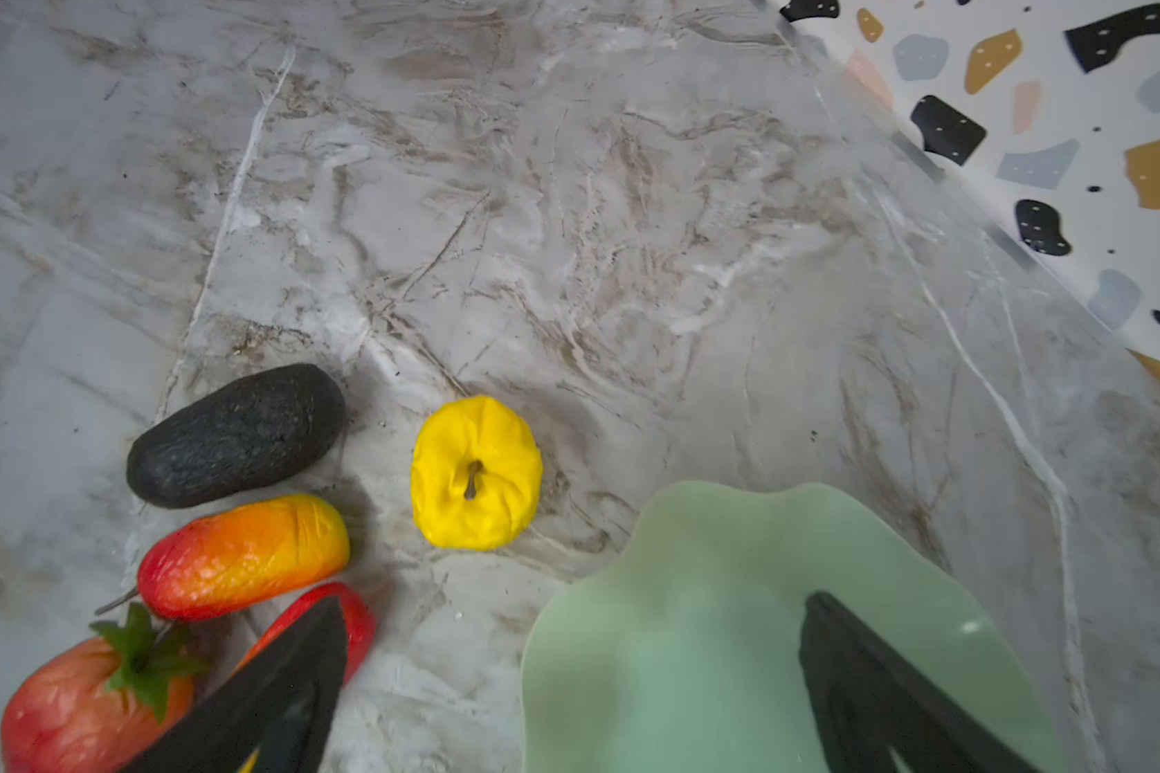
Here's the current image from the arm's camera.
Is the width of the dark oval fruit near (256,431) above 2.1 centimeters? yes
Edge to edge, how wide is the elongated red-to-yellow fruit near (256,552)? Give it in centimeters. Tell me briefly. Something like 3.9 centimeters.
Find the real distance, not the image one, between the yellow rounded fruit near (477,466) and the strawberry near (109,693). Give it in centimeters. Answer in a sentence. I get 15.7 centimeters.
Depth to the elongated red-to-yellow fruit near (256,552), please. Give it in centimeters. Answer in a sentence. That's 20.3 centimeters.
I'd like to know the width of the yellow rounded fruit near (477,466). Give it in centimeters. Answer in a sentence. It measures about 5.5 centimeters.
